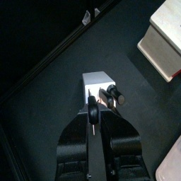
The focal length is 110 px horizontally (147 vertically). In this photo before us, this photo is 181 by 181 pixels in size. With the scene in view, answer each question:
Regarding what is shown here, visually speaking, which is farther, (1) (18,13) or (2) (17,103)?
(2) (17,103)

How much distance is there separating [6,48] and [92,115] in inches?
11.32

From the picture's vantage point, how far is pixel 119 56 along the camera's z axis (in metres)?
0.399

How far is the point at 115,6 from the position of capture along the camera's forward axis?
1.455 ft

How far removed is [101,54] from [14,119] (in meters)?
0.343

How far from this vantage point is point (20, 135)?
35.9 cm

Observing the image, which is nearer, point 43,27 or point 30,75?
point 43,27

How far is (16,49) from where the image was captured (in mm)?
301

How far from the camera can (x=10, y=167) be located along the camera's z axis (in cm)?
31.7

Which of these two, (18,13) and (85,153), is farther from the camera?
(18,13)

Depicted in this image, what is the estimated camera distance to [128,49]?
403 mm

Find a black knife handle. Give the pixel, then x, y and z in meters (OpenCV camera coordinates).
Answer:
(93, 111), at (0.003, 0.017, 0.123)

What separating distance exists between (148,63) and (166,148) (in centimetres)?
21.2

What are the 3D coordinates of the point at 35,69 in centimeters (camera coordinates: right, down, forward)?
(-19.3, -5.9, 38.7)

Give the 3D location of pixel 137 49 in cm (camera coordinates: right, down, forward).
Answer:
(17.0, -11.4, 40.1)

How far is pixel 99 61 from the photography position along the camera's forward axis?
1.309 feet

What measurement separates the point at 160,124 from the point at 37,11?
0.426 meters

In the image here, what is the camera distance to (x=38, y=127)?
362 millimetres
